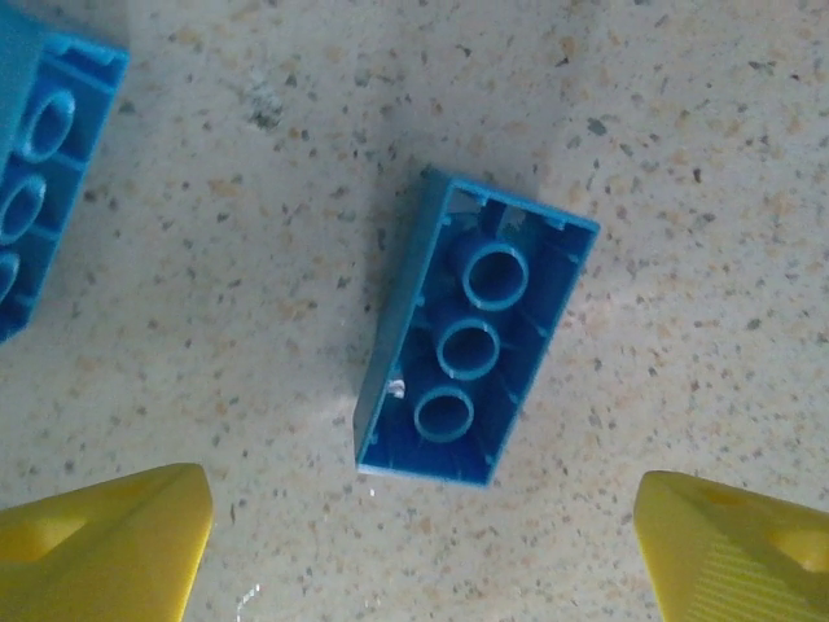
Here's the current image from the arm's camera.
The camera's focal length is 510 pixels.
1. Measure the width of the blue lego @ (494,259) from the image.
3.7 cm
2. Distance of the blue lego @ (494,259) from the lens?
10.3 cm
